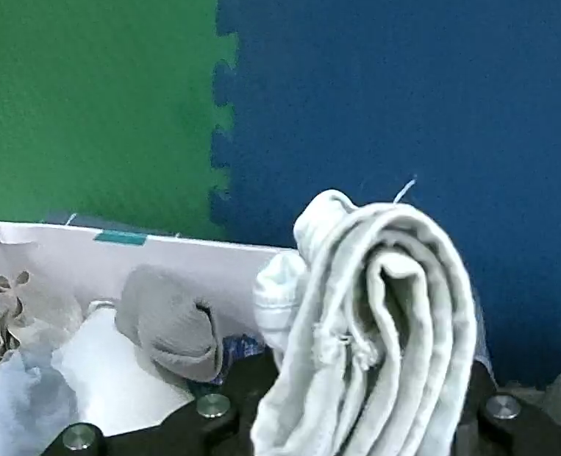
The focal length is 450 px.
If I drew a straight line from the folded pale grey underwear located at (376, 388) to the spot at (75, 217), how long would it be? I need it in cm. Roughly 46.8 centimeters.
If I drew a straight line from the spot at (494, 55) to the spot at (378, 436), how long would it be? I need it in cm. Roughly 35.0 centimeters.
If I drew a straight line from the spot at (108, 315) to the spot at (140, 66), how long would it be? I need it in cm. Roughly 25.4 centimeters.
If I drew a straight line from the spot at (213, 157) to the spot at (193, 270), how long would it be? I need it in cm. Roughly 19.3 centimeters.
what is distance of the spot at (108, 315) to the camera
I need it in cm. Roughly 31.4 centimeters.
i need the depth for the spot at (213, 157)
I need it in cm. Roughly 47.5 centimeters.
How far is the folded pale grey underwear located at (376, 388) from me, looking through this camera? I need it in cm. Roughly 7.8 centimeters.
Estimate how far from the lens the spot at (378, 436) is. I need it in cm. Roughly 7.7 centimeters.
